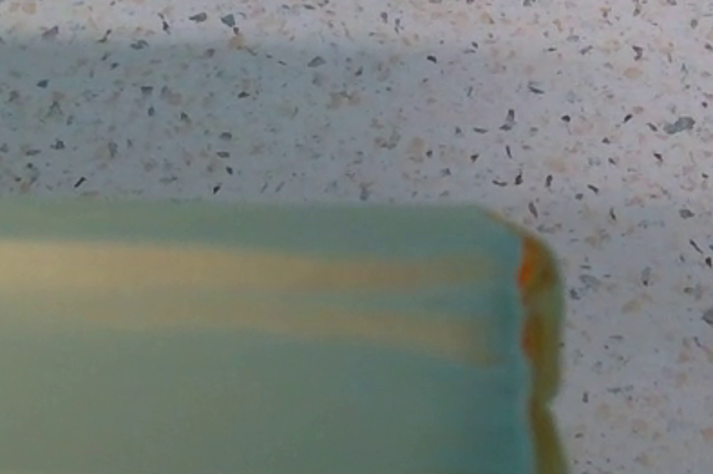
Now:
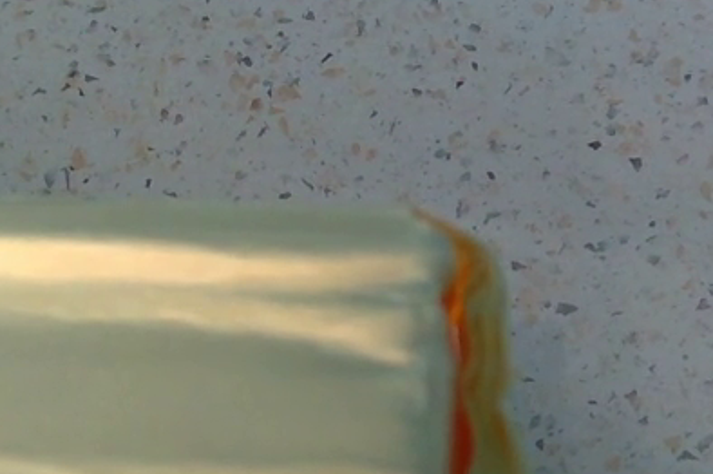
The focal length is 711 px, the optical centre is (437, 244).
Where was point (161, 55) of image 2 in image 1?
out of view
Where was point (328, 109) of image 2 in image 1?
[85, 231]
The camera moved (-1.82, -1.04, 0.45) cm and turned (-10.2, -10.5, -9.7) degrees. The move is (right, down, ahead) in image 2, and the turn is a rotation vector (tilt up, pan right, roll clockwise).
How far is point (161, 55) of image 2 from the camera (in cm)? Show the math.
Match in image 1: out of view, so can't triangulate
Estimated depth ≈ 14.6 cm
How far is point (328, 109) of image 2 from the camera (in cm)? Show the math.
Match in image 1: (85, 231)
Lens distortion: small
With the camera's turn undone = (85, 231) rotated by (10.2, 10.5, 9.7) degrees = (246, 62)
Disparity in x = 246 − 328 = -82 px
Pixels from centre = 246 − 437 = -191 px
Depth = (focal length × move right − pixels from centre × move ahead) / disparity = (711 × (-1.82) − (-191) × 0.45) / (-82) = (-1294.02 − (-85.95)) / (-82) = -1208.07 / (-82) = 14.7 cm
